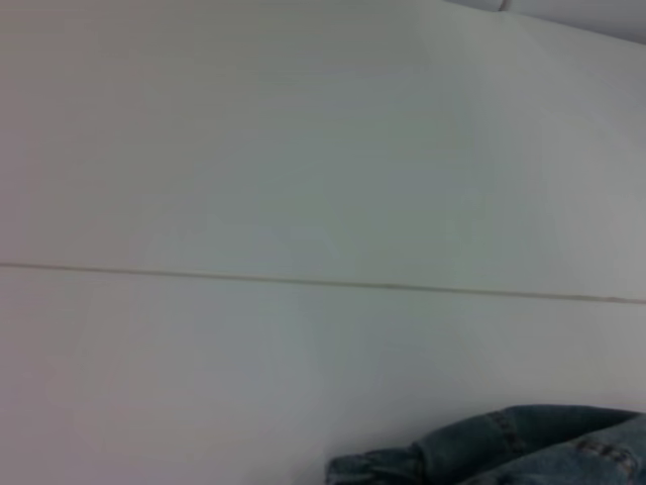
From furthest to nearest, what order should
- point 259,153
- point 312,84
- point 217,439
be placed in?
point 312,84 → point 259,153 → point 217,439

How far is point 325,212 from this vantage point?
15.71 inches

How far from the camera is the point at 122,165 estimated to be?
1.230 ft

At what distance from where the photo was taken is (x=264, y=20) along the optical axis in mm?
602

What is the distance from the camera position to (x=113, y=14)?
517 mm

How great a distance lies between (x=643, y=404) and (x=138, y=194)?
0.313m

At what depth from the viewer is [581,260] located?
44.7 centimetres

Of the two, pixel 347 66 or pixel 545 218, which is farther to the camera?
pixel 347 66

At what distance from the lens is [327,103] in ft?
1.682

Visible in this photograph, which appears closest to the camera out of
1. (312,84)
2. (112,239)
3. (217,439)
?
(217,439)

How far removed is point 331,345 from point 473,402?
0.078 metres

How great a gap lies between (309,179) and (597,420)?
0.226m

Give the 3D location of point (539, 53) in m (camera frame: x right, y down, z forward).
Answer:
(0.280, -0.241, 0.778)

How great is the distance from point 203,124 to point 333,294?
0.557ft

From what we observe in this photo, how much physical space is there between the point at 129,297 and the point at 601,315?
296 mm

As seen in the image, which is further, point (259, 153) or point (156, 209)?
point (259, 153)

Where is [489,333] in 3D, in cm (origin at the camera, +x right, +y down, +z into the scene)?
(10.0, 5.1, 35.8)

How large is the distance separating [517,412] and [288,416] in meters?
0.119

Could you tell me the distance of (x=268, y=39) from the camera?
57.0 cm

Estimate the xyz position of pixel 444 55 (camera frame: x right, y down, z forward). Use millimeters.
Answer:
(140, -207, 673)

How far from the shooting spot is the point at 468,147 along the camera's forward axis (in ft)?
1.731

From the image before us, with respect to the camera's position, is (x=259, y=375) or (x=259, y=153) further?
(x=259, y=153)

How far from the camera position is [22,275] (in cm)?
29.3
